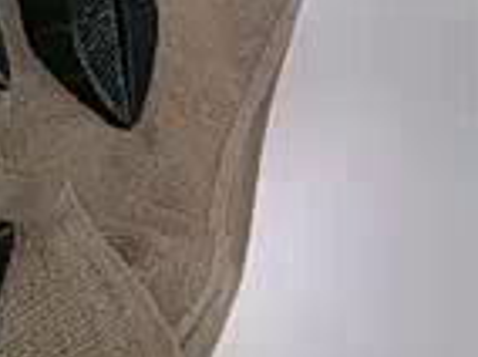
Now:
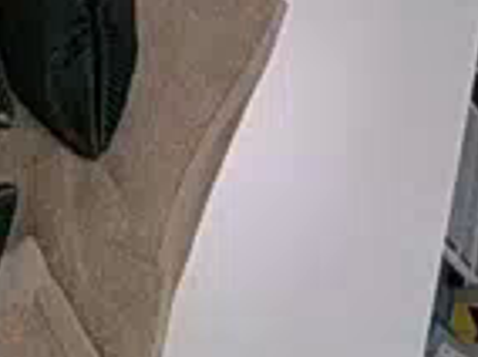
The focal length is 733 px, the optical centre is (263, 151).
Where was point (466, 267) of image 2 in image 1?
out of view
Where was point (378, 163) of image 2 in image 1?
[425, 157]
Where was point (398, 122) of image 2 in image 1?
[437, 120]
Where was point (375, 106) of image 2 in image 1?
[409, 102]
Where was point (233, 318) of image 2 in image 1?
[304, 301]
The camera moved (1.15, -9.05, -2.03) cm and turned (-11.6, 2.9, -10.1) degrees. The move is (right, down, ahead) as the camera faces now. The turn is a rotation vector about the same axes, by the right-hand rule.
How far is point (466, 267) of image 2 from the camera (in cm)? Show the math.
Same point in image 1: out of view, so can't triangulate
Estimated depth ≈ 228.7 cm
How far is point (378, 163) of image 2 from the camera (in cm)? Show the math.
Same point in image 1: (425, 157)
Lens distortion: small
With the camera's turn undone = (425, 157) rotated by (11.6, -2.9, 10.1) degrees = (398, 34)
Disparity in y = 34 − 163 = -129 px
Pixels from centre = 34 − 151 = -117 px
Depth = (focal length × move down − pixels from centre × move ahead) / disparity = (733 × (-9.05) − (-117) × (-2.03)) / (-129) = (-6633.65 − 237.51) / (-129) = -6871.16 / (-129) = 53.3 cm
